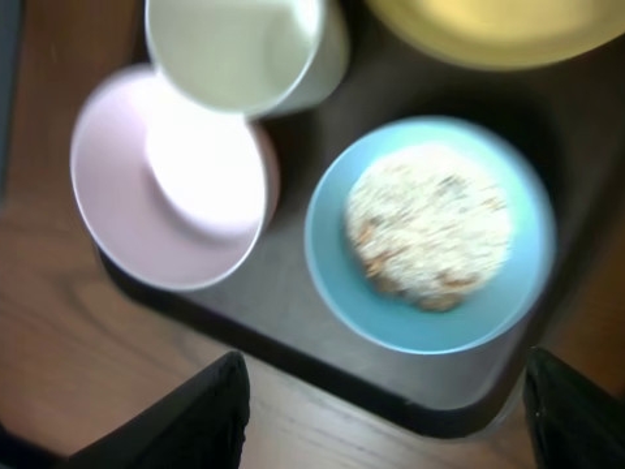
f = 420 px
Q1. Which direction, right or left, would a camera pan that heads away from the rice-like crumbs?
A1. left

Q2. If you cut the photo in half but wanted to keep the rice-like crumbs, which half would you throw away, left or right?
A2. left

